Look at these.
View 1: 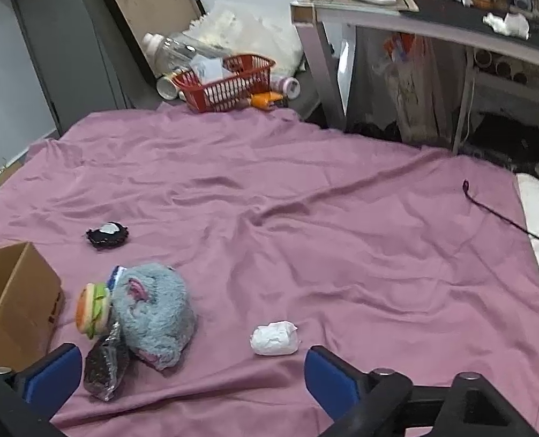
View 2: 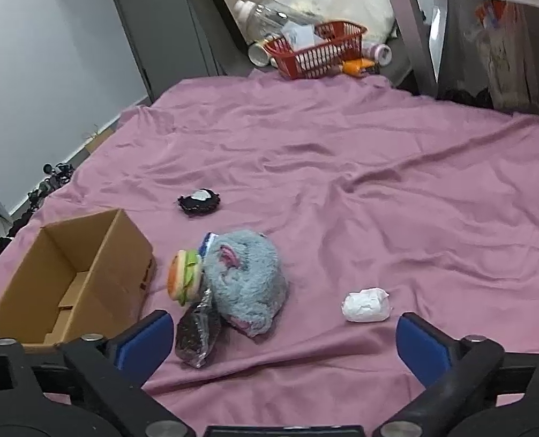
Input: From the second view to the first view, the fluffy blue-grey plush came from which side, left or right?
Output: right
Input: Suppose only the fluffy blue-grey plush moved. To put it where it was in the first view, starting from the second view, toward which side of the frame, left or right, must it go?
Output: left
